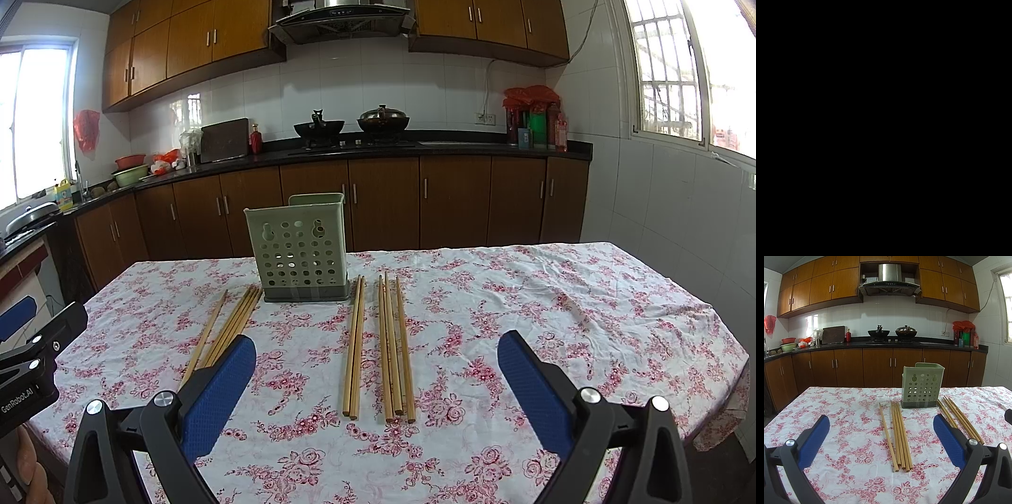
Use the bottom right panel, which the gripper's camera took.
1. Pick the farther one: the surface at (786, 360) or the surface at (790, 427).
The surface at (786, 360)
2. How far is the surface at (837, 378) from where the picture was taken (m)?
~1.630 m
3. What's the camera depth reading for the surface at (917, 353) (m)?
~1.562 m
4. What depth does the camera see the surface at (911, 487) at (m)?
~0.157 m
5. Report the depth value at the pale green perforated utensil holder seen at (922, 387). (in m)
~0.396 m
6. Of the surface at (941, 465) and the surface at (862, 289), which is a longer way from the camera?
The surface at (862, 289)
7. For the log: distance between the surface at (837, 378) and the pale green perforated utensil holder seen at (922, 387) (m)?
~1.471 m
